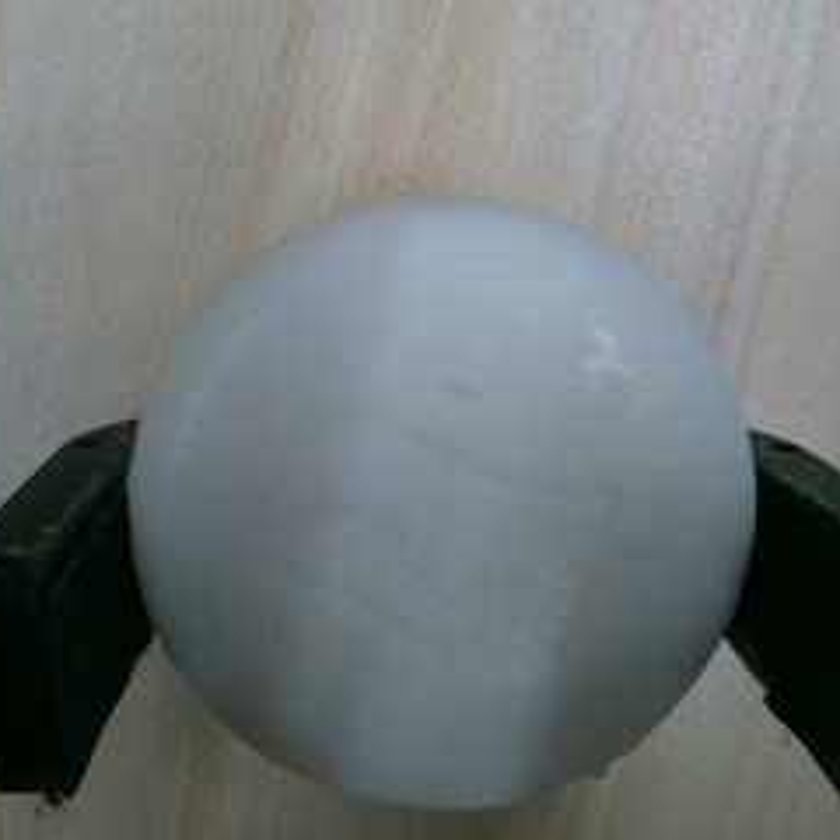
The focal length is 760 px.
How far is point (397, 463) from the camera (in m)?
0.069
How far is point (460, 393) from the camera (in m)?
0.068
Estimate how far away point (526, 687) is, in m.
0.072
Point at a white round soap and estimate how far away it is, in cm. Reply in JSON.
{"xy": [442, 470], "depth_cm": 6.8}
